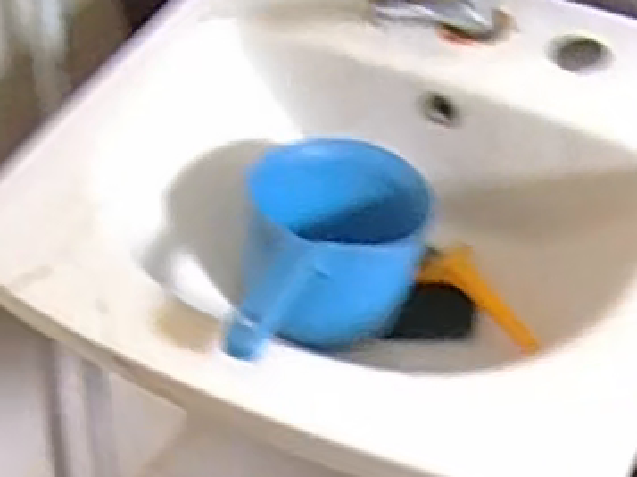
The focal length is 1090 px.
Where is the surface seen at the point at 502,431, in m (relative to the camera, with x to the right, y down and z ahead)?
(0.114, 0.119, 0.662)

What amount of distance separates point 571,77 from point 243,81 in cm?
25.9

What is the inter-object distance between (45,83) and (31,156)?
19.6cm

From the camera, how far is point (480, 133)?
847mm

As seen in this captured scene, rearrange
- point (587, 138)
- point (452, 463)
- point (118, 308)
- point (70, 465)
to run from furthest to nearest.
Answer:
1. point (70, 465)
2. point (587, 138)
3. point (118, 308)
4. point (452, 463)

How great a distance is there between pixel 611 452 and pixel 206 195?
385 mm

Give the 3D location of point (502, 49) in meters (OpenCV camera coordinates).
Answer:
(0.143, -0.147, 0.850)

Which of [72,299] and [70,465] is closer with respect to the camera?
[72,299]

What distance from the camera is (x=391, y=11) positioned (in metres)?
0.804

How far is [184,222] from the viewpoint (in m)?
0.863

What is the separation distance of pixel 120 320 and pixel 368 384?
0.169 m

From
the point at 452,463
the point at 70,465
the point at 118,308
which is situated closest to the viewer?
the point at 452,463

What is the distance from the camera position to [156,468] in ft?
4.925

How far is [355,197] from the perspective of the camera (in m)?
0.794

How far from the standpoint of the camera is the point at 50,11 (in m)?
0.989

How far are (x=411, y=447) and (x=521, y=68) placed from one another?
334 millimetres

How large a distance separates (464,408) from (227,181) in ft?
1.001

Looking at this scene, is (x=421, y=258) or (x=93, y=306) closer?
(x=93, y=306)

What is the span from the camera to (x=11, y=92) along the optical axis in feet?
3.549

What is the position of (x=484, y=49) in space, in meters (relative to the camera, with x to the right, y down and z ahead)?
(0.130, -0.147, 0.852)

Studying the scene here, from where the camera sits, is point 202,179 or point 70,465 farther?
point 70,465

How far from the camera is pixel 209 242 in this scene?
0.871m

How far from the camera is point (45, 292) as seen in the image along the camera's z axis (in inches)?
29.43
